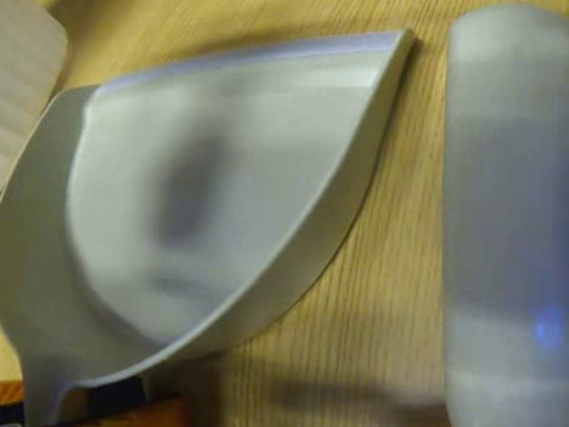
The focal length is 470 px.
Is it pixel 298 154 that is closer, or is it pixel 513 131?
pixel 513 131

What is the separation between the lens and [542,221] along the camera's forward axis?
8.9 centimetres

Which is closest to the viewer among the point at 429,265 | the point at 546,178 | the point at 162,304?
the point at 546,178

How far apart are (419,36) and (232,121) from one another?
0.10 m

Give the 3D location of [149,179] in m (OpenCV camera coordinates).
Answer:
(-0.077, -0.021, 0.246)

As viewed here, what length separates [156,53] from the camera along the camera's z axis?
287 mm

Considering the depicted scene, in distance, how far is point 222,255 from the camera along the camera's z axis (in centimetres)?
20.4

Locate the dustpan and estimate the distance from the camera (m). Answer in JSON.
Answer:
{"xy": [191, 191], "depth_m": 0.226}

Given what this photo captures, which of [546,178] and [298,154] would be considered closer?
[546,178]

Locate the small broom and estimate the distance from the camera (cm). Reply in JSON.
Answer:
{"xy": [518, 261], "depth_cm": 8.9}

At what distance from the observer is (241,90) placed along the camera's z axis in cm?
23.3

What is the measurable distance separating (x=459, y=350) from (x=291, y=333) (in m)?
0.09

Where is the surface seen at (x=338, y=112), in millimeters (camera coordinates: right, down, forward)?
(22, -50, 198)

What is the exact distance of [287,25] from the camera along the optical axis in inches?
9.29

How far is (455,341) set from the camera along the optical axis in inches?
3.78

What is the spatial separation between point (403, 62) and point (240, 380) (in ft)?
0.54

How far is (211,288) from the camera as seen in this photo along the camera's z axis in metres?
0.20

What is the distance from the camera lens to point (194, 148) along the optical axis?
23.6 centimetres

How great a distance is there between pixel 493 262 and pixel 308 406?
0.11 meters
